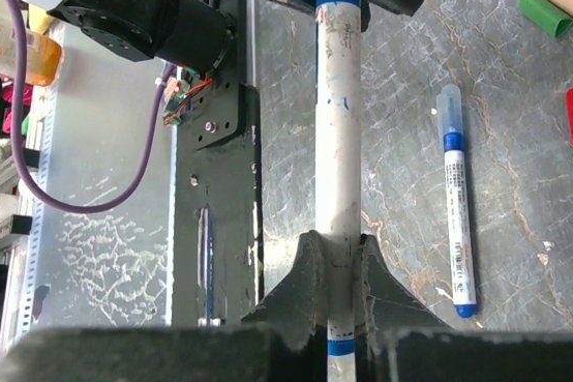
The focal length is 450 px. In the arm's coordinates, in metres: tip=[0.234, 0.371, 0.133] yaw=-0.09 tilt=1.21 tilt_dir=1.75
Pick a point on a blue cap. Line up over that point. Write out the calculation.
Blue cap: at (465, 310)
Where the gripper would land: (470, 265)
Offset right in the picture ≈ -0.005 m
Offset up in the picture ≈ -0.024 m
Picture right, in the arm's axes = (cos(yaw), sin(yaw)) = (cos(-0.09), sin(-0.09)) = (0.996, -0.090)
Picture up, in the arm's axes = (-sin(yaw), cos(yaw)) = (0.090, 0.996)
Move = offset right × picture right + offset up × picture up = -0.005 × (0.996, -0.090) + (-0.024) × (0.090, 0.996) = (-0.007, -0.023) m
New position = tip + move = (0.234, 0.371) + (-0.007, -0.023) = (0.227, 0.348) m
Length of the move = √((-0.007)² + (-0.023)²) = 0.024 m
Already lined up (within 0.02 m)? 0.024 ≥ 0.02, so no
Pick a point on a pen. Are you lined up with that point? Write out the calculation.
Pen: at (450, 97)
Where the gripper would land: (470, 265)
Offset right in the picture ≈ -0.007 m
Offset up in the picture ≈ 0.101 m
Picture right, in the arm's axes = (cos(yaw), sin(yaw)) = (cos(-0.09), sin(-0.09)) = (0.996, -0.090)
Picture up, in the arm's axes = (-sin(yaw), cos(yaw)) = (0.090, 0.996)
Move = offset right × picture right + offset up × picture up = -0.007 × (0.996, -0.090) + 0.101 × (0.090, 0.996) = (0.002, 0.101) m
New position = tip + move = (0.234, 0.371) + (0.002, 0.101) = (0.236, 0.472) m
Length of the move = √(0.002² + 0.101²) = 0.101 m
Lined up (within 0.02 m)? 0.101 ≥ 0.02, so no
